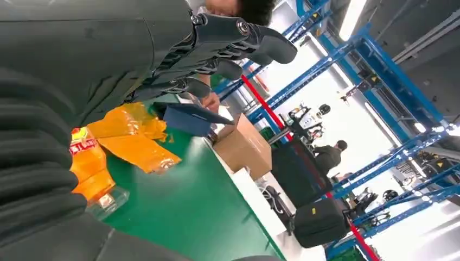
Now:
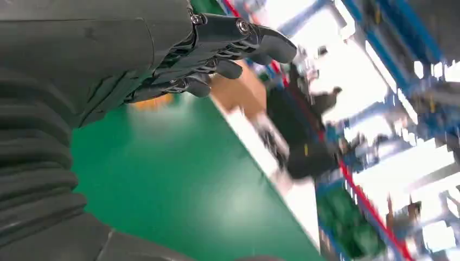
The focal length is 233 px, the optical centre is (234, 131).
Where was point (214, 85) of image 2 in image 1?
[220, 142]
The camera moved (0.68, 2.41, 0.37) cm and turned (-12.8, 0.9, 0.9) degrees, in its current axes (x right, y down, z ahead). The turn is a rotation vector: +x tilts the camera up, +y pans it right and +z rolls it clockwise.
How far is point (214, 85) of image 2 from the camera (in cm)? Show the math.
Match in image 1: (220, 142)
Lens distortion: small
Corrected for the turn = (220, 142) rotated by (12.8, -0.9, -0.9) degrees = (216, 90)
Shift in y = 90 − 85 = 5 px, too small to triangulate
Estimated depth ≈ 79.2 cm
